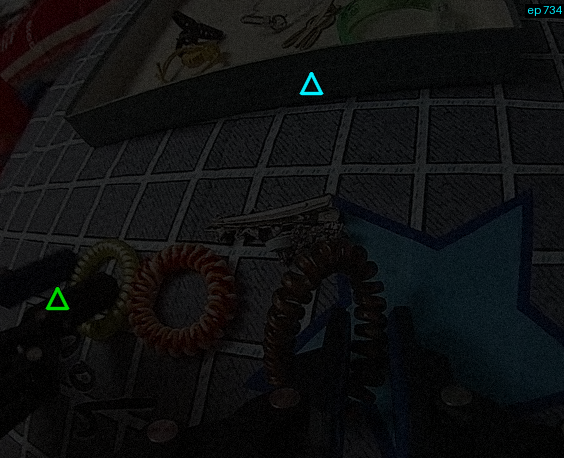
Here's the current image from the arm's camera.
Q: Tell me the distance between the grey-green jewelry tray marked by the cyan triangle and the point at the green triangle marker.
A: 16.7 cm.
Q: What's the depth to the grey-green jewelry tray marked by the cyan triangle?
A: 20.2 cm.
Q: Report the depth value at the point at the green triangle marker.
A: 16.6 cm.
